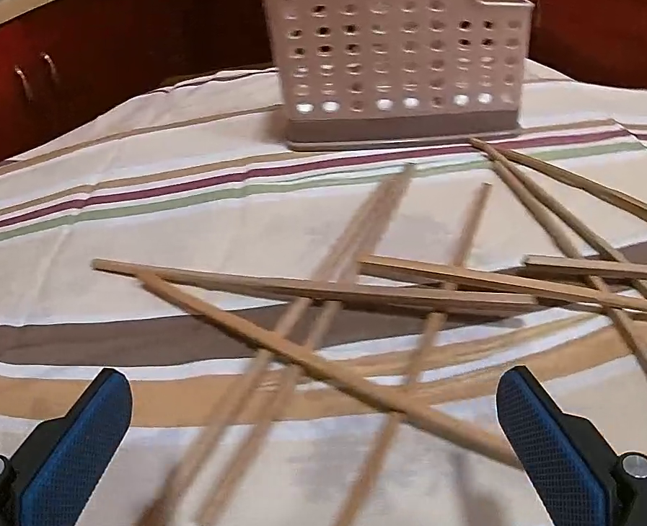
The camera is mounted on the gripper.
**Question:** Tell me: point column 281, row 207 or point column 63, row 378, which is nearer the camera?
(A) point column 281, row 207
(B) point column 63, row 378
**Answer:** B

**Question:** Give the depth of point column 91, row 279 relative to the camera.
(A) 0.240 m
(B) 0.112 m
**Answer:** A

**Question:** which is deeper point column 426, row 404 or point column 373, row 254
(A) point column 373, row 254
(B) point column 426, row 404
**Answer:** A

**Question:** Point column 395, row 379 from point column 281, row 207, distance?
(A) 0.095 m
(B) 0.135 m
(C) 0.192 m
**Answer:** B

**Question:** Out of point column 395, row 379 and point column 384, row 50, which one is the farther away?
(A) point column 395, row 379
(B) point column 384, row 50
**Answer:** B

